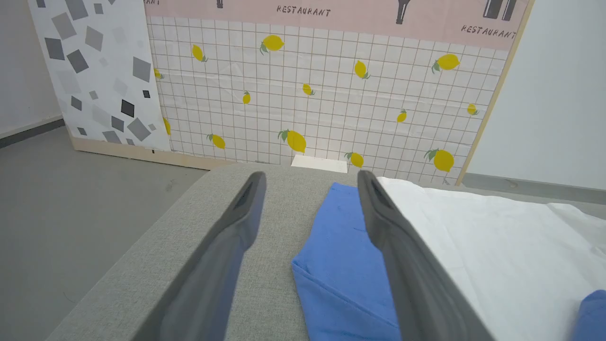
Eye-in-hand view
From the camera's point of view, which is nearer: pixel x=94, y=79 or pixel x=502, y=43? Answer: Pixel x=502, y=43 is the nearer one.
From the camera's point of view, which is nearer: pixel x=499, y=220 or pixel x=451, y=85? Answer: Pixel x=499, y=220 is the nearer one.
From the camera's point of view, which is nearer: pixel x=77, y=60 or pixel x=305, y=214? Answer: Pixel x=305, y=214 is the nearer one.
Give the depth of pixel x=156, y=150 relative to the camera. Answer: Around 110.7cm.
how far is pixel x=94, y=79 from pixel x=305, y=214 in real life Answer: Straight line: 118.1cm.
